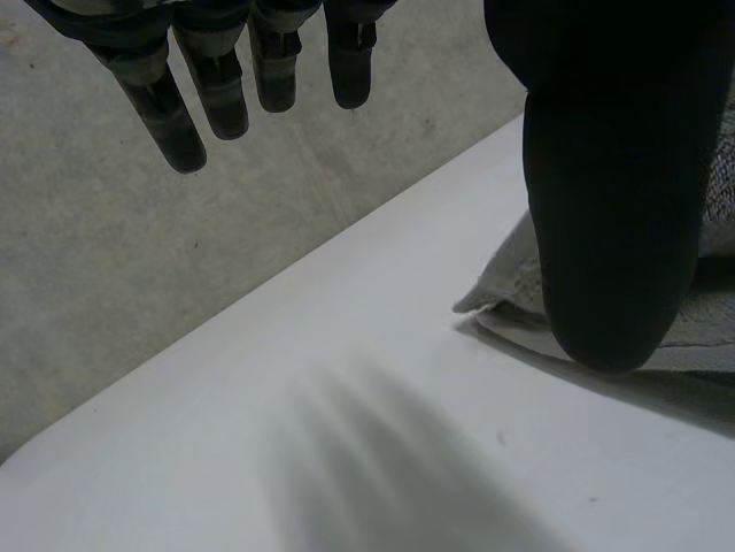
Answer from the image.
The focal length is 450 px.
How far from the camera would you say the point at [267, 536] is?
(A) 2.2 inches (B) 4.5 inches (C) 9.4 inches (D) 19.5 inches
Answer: (C) 9.4 inches
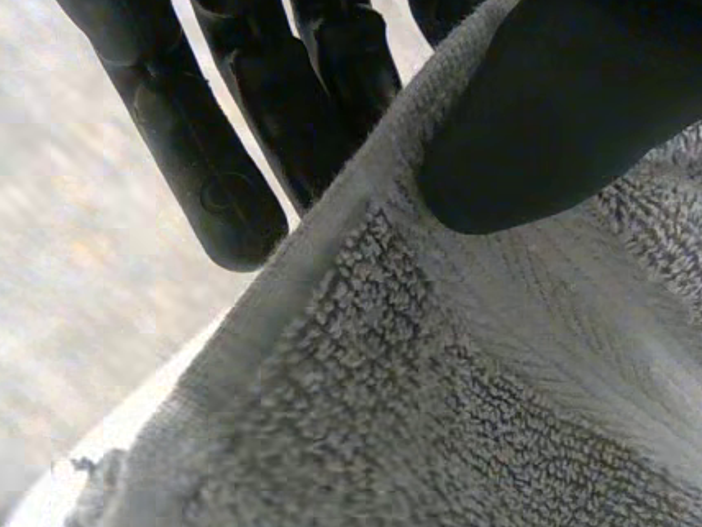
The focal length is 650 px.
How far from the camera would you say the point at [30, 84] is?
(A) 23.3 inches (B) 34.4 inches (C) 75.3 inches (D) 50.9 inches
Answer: (A) 23.3 inches
